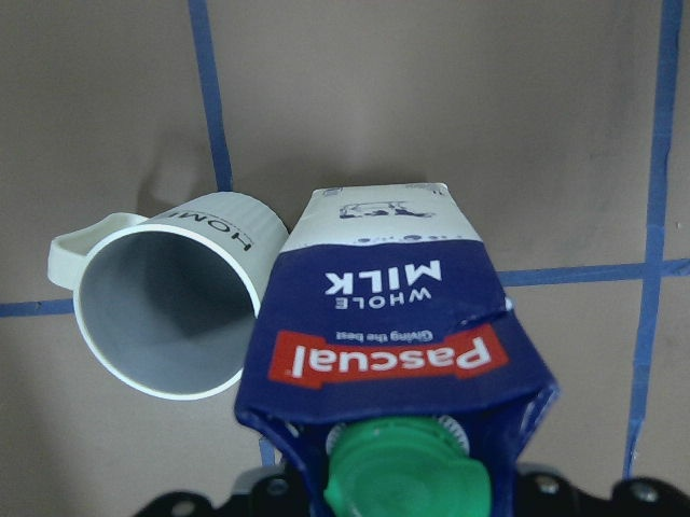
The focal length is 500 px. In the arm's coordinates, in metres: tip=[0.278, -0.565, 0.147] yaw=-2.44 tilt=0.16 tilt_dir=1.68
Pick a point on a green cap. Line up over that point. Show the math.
Green cap: at (399, 469)
Spot straight below the gripper: (388, 293)
Offset right in the image ~ 0.004 m
Offset up in the image ~ 0.027 m (measured parallel to the ground, though from here the point appears below the landing spot)
Image right, in the arm's axes = (cos(yaw), sin(yaw)) = (cos(-2.44), sin(-2.44)) = (-0.764, -0.645)
Image up, in the arm's axes = (-sin(yaw), cos(yaw)) = (0.645, -0.764)
Move = offset right * image right + offset up * image up = 0.004 * (-0.764, -0.645) + 0.027 * (0.645, -0.764) = (0.014, -0.023) m
Goal = tip + move = (0.278, -0.565) + (0.014, -0.023) = (0.292, -0.588) m
Length of the move = sqrt(0.014**2 + (-0.023)**2) = 0.027 m
Lined up before moving (within 0.02 m)? 0.027 >= 0.02, so no
